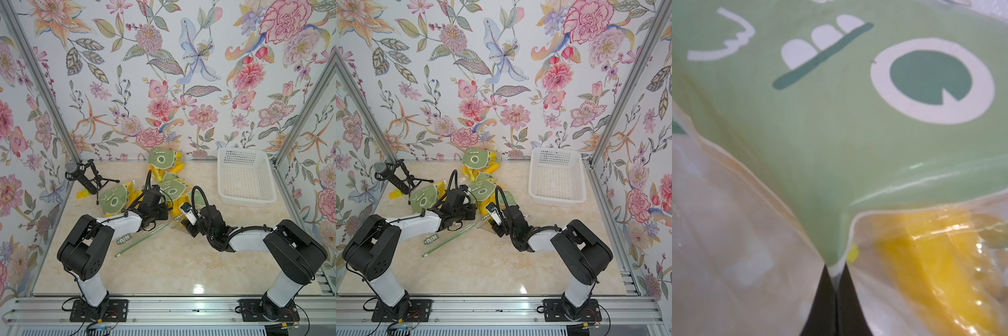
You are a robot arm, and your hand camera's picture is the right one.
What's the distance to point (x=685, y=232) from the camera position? 4.7 inches.
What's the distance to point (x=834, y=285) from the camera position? 3.0 inches.
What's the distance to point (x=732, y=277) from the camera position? 4.8 inches.
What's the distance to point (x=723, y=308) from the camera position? 4.6 inches.
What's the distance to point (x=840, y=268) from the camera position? 3.4 inches.
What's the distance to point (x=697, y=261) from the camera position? 4.6 inches.
